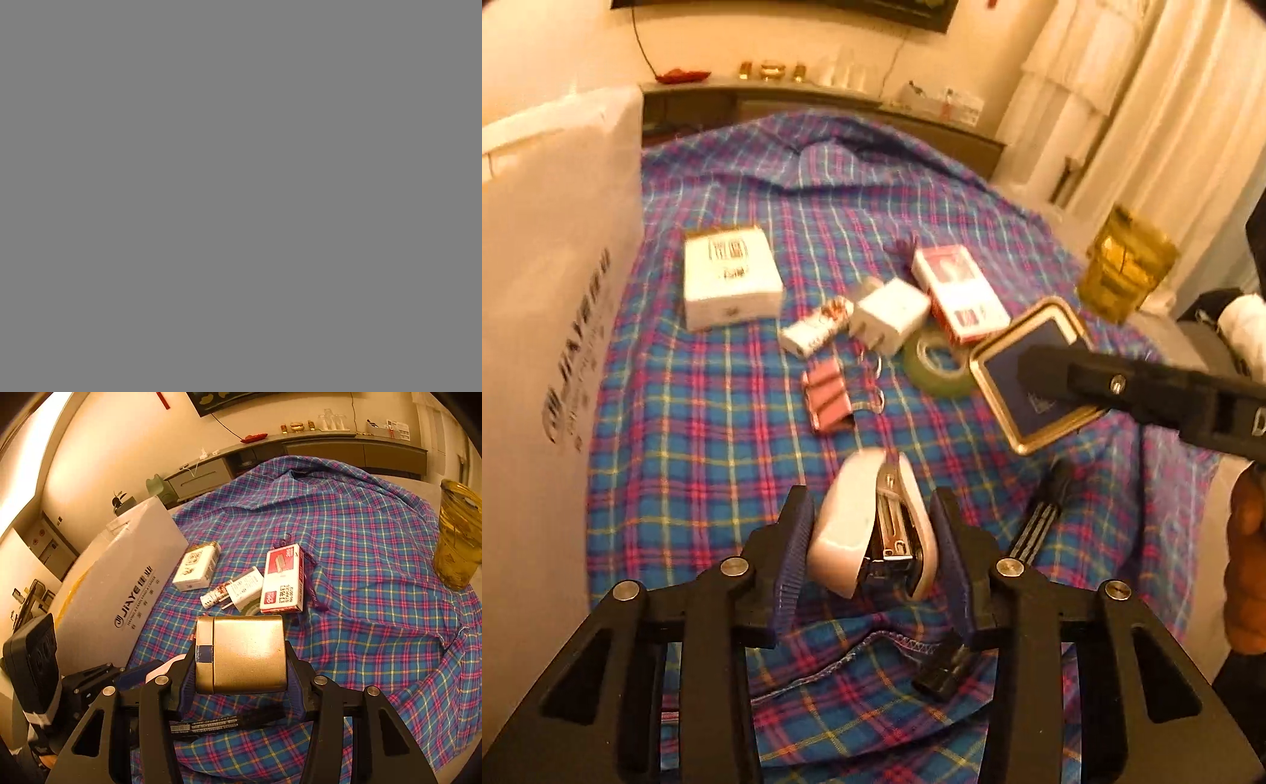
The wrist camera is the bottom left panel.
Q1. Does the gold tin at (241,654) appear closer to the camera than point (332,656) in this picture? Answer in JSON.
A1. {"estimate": true}

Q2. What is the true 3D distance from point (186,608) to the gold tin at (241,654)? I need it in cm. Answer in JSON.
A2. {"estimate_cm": 16.0}

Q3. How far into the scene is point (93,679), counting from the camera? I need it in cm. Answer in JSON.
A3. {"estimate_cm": 13.4}

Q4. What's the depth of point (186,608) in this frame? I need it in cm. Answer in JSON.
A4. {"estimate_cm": 24.0}

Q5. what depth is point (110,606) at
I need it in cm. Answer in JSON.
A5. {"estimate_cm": 20.4}

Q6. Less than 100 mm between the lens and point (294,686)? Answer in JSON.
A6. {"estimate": true}

